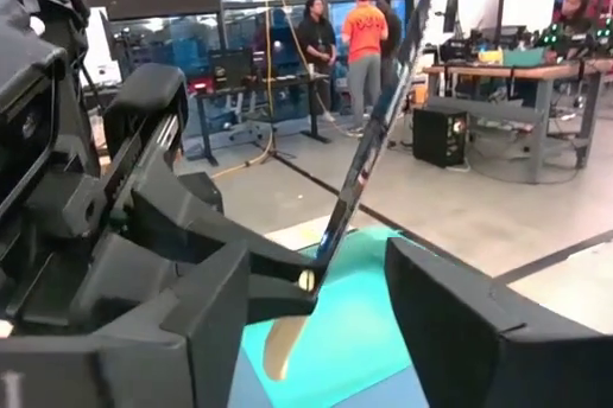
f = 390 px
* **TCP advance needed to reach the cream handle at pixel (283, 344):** 2.0 inches
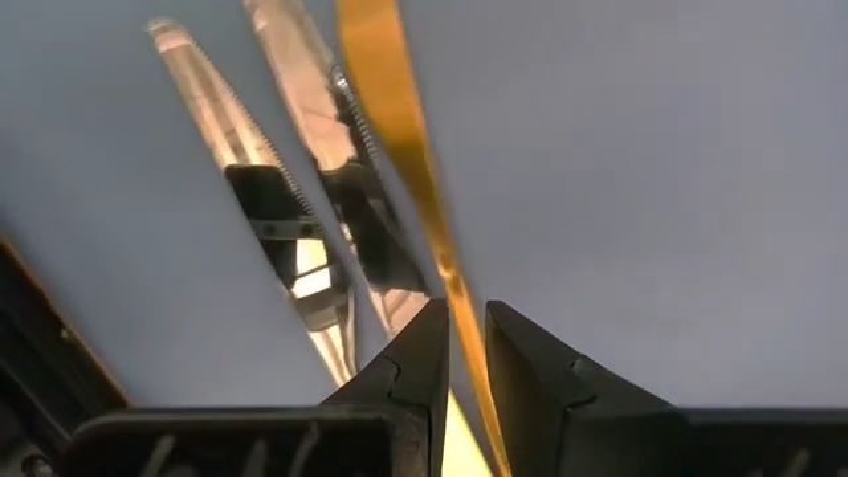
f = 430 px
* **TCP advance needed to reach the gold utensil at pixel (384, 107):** 0.6 inches
